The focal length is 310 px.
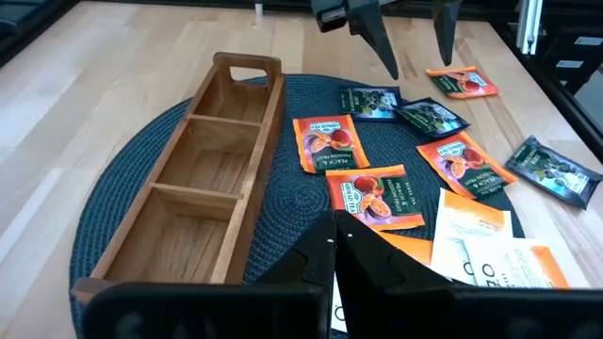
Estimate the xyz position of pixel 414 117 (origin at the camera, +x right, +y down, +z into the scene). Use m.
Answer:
(0.120, -0.060, 0.332)

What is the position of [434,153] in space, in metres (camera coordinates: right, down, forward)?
(0.134, -0.020, 0.311)

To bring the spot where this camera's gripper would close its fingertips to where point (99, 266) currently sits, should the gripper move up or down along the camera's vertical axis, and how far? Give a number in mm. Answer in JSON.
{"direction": "down", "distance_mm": 35}

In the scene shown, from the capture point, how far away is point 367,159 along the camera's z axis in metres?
0.305

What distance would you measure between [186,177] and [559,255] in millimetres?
314

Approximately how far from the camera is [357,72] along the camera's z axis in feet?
1.328

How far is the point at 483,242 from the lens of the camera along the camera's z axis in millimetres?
245

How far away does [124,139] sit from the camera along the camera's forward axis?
31.1 centimetres

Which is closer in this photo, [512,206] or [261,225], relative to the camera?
[261,225]

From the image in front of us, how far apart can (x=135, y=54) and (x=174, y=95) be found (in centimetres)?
11.6

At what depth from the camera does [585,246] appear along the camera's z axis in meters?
0.254

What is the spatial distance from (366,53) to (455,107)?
0.499 feet

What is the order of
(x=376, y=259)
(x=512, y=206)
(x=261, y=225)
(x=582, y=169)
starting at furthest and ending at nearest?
(x=582, y=169)
(x=512, y=206)
(x=261, y=225)
(x=376, y=259)

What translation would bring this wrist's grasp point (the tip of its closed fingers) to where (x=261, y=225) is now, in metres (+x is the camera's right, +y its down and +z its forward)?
(-0.045, 0.025, 0.143)

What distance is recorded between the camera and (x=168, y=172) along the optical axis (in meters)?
0.227

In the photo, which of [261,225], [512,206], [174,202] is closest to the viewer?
[174,202]

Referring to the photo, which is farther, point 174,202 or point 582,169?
point 582,169

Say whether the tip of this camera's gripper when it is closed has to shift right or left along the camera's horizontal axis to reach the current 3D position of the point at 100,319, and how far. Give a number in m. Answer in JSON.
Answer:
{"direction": "left", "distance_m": 0.034}

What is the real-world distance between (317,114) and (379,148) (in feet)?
0.264

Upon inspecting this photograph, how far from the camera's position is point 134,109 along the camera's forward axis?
34.0cm

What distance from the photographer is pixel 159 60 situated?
0.405 meters

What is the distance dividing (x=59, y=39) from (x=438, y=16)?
1.631 ft

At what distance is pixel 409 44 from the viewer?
0.460m

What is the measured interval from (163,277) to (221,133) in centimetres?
12.0

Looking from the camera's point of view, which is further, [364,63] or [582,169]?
[364,63]

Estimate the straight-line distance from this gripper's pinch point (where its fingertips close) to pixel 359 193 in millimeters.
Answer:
169

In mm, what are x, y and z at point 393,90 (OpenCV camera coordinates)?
(109, -99, 372)
